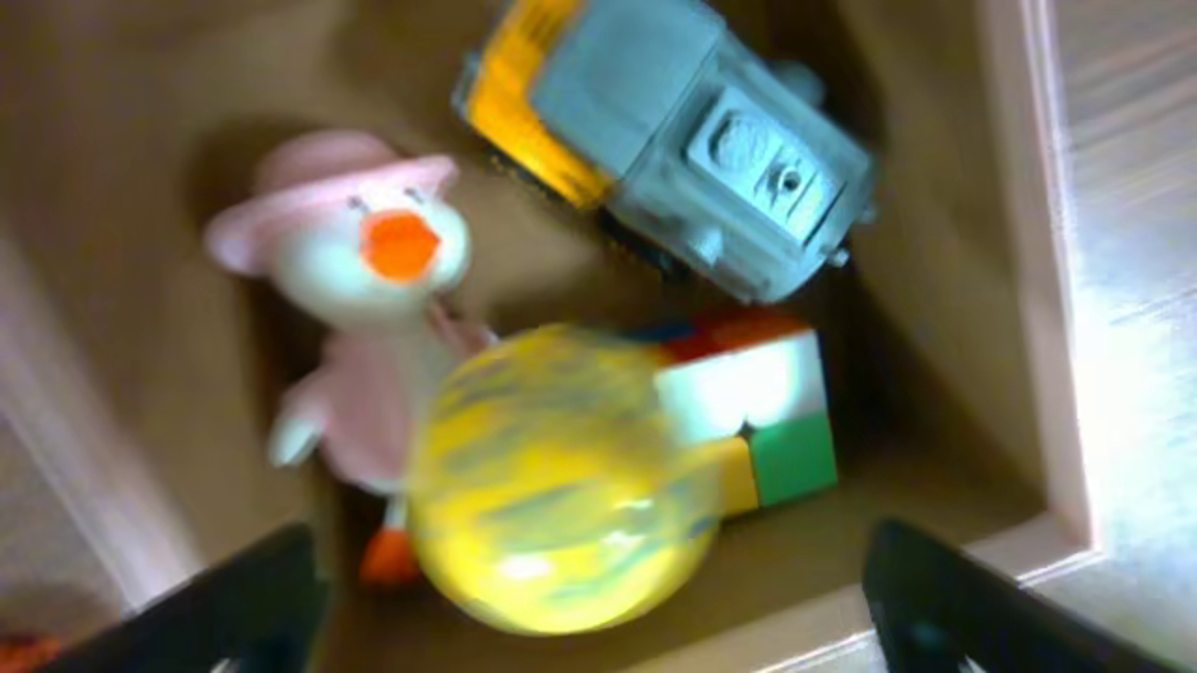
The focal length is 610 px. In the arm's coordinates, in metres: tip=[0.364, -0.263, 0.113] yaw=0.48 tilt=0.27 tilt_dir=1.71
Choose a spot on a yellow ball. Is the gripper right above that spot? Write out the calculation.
Yellow ball: pixel (560, 475)
Going straight down, the gripper lands at: (581, 469)
Error right in the image ≈ -0.005 m
Error up in the image ≈ -0.002 m
Image right, in the arm's axes = (cos(yaw), sin(yaw)) = (cos(0.48), sin(0.48)) = (0.887, 0.462)
Image up, in the arm's axes = (-sin(yaw), cos(yaw)) = (-0.462, 0.887)
Move = error right · image right + error up · image up = -0.005 · (0.887, 0.462) + (-0.002) · (-0.462, 0.887) = (-0.004, -0.004) m
Target = tip + move = (0.364, -0.263) + (-0.004, -0.004) = (0.360, -0.267) m
Distance to move = √((-0.004)² + (-0.004)²) = 0.006 m
Lined up (within 0.02 m)? 0.006 < 0.02, so yes
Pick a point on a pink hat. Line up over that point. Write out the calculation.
Pink hat: pixel (322, 165)
Going straight down, the gripper lands at: (581, 469)
Error right in the image ≈ -0.063 m
Error up in the image ≈ 0.063 m
Image right, in the arm's axes = (cos(yaw), sin(yaw)) = (cos(0.48), sin(0.48)) = (0.887, 0.462)
Image up, in the arm's axes = (-sin(yaw), cos(yaw)) = (-0.462, 0.887)
Move = error right · image right + error up · image up = -0.063 · (0.887, 0.462) + 0.063 · (-0.462, 0.887) = (-0.085, 0.027) m
Target = tip + move = (0.364, -0.263) + (-0.085, 0.027) = (0.279, -0.236) m
Distance to move = √((-0.085)² + 0.027²) = 0.089 m
Lined up before moving (within 0.02 m)? 0.089 ≥ 0.02, so no
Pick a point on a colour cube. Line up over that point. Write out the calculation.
Colour cube: pixel (771, 421)
Going straight down, the gripper lands at: (581, 469)
Error right in the image ≈ 0.055 m
Error up in the image ≈ -0.005 m (as if seen from straight overhead; perspective puts the point's pixel above the landing spot)
Image right, in the arm's axes = (cos(yaw), sin(yaw)) = (cos(0.48), sin(0.48)) = (0.887, 0.462)
Image up, in the arm's axes = (-sin(yaw), cos(yaw)) = (-0.462, 0.887)
Move = error right · image right + error up · image up = 0.055 · (0.887, 0.462) + (-0.005) · (-0.462, 0.887) = (0.051, 0.021) m
Target = tip + move = (0.364, -0.263) + (0.051, 0.021) = (0.415, -0.242) m
Distance to move = √(0.051² + 0.021²) = 0.055 m
Lined up before moving (within 0.02 m)? 0.055 ≥ 0.02, so no
